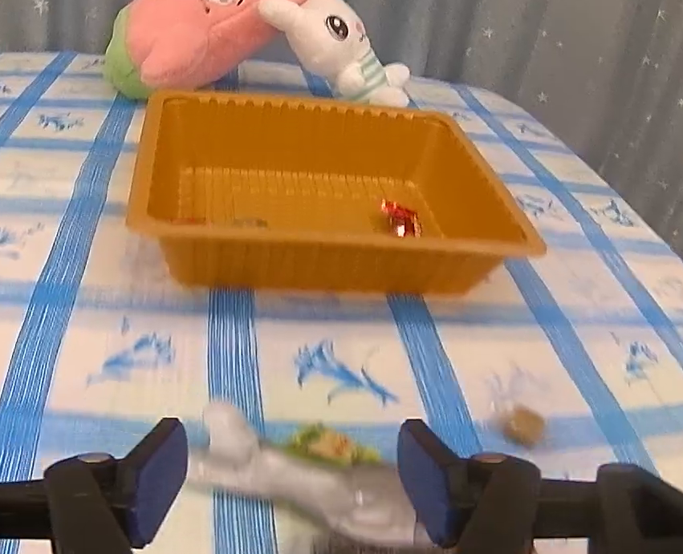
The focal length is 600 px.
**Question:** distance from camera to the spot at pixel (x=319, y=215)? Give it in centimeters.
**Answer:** 47.7 centimeters.

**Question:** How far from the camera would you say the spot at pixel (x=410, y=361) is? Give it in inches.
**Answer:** 14.3 inches.

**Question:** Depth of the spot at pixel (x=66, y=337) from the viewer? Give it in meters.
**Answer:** 0.320 meters.

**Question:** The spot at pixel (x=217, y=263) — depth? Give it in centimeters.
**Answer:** 36.2 centimeters.

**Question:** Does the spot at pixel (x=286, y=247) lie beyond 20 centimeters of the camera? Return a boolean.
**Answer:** True

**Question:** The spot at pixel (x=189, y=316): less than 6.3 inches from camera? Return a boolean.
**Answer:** False

